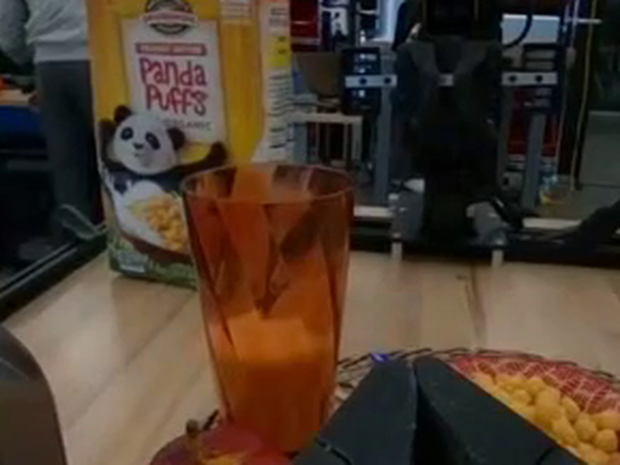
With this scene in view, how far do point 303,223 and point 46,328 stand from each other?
1.094ft

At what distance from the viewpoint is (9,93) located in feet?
11.097

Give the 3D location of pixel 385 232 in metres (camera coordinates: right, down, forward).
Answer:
(0.086, 0.001, 0.783)

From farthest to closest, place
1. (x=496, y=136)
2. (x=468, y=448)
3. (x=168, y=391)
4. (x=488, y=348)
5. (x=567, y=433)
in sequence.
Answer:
1. (x=496, y=136)
2. (x=488, y=348)
3. (x=168, y=391)
4. (x=567, y=433)
5. (x=468, y=448)

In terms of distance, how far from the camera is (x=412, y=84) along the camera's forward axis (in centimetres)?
57.2

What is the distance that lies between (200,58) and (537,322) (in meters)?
0.362

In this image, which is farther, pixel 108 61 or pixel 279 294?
pixel 108 61

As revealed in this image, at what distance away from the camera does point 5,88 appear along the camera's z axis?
3442 millimetres

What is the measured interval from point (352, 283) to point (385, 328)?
4.09 inches

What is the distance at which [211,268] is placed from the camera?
338 millimetres

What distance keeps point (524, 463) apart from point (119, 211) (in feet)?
2.063

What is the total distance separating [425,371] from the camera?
98mm

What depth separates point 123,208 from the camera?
25.99 inches

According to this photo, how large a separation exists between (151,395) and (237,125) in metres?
0.239

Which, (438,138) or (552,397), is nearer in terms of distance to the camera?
(552,397)

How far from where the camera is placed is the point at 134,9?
23.50 inches

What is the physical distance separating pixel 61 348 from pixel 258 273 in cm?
27.9

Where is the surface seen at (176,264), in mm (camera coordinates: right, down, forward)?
(-121, 31, 651)

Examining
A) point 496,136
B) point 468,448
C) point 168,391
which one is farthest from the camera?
point 496,136

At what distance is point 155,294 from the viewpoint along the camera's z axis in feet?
2.097

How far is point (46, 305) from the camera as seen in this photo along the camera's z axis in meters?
0.617

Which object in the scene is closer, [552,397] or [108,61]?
[552,397]

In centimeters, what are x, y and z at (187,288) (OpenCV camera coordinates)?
(-11.2, 5.3, 65.3)
